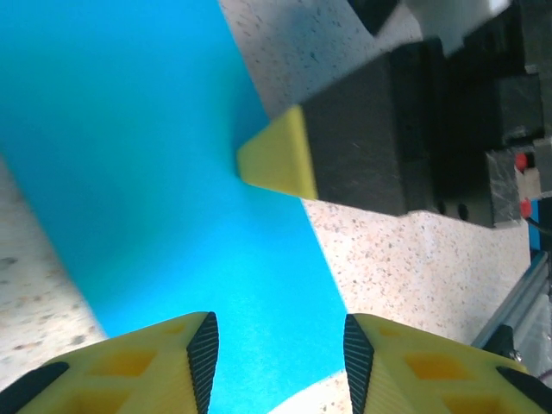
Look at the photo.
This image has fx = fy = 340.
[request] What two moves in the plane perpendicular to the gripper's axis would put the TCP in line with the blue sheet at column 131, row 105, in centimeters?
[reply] Left: 6.0 cm; up: 4.8 cm
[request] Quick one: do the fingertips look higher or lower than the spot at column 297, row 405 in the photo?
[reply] Higher
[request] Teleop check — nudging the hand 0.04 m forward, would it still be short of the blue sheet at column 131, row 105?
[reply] Yes
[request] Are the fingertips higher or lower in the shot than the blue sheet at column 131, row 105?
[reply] Lower
